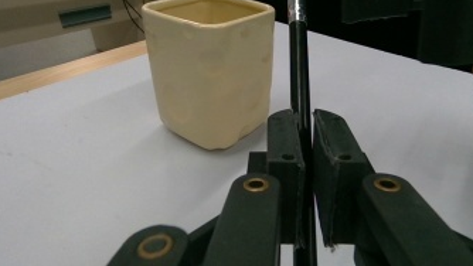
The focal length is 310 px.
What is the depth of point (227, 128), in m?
0.246
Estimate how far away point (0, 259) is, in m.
0.174
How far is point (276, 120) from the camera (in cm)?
9.3
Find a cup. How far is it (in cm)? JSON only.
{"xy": [208, 29], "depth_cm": 19.6}
